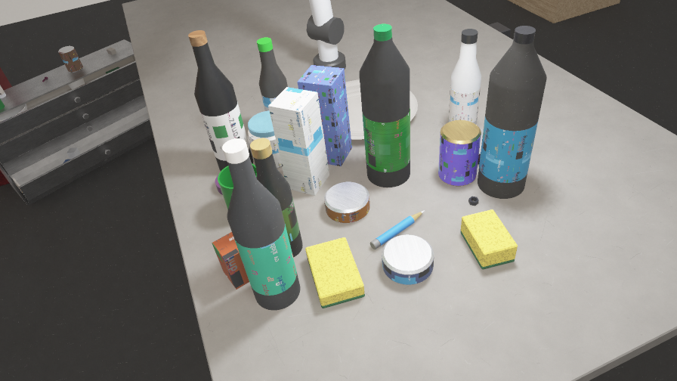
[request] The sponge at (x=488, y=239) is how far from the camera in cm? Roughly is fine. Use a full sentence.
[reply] The camera is separated from the sponge at (x=488, y=239) by 81 centimetres.
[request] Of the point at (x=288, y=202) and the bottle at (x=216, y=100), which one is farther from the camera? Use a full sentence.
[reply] Of the bottle at (x=216, y=100) and the point at (x=288, y=202), the more remote from the camera is the bottle at (x=216, y=100).
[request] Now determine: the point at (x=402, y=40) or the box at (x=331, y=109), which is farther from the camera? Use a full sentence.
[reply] When the point at (x=402, y=40) and the box at (x=331, y=109) are compared by camera distance, the farther is the point at (x=402, y=40).
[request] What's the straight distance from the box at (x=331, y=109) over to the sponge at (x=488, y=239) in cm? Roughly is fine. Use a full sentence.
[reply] The estimated distance from the sponge at (x=488, y=239) to the box at (x=331, y=109) is 38 centimetres.
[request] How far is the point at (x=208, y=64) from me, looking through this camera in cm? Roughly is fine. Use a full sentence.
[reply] The camera sees the point at (x=208, y=64) at a depth of 92 centimetres.
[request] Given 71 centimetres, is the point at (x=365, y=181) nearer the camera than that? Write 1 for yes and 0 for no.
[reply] 0
